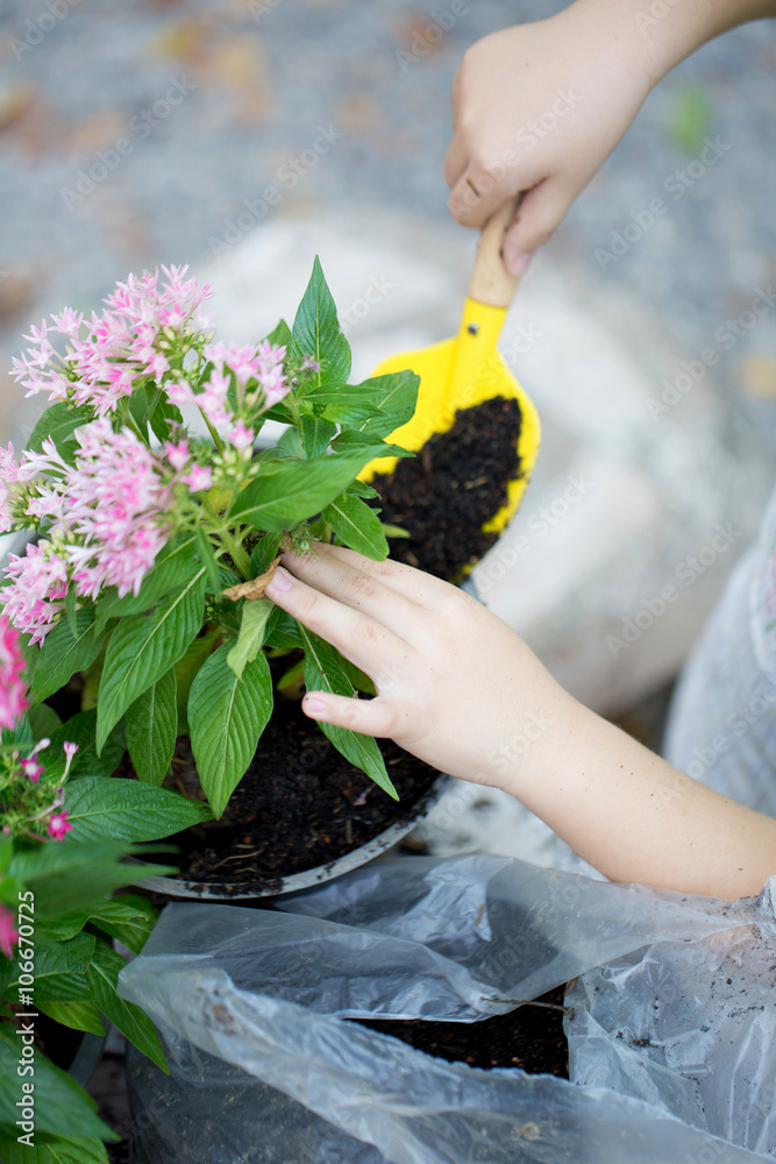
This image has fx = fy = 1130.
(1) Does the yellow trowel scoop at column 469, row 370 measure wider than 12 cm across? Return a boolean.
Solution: False
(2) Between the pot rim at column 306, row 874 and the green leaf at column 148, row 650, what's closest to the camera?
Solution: The green leaf is closer to the camera.
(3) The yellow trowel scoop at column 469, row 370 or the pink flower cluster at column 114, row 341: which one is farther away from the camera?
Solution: That's the yellow trowel scoop.
